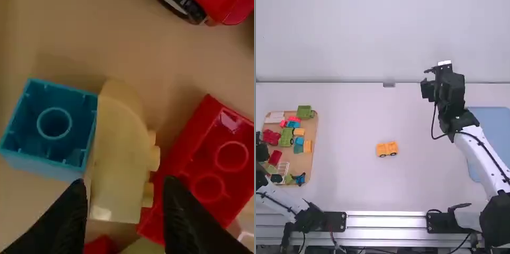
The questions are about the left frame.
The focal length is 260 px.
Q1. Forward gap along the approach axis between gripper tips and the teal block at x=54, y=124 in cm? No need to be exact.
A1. 2

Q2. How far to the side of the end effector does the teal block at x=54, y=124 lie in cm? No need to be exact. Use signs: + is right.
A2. -3

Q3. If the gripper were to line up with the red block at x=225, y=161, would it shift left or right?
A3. right

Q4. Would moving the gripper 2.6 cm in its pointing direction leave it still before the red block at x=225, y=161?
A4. No.

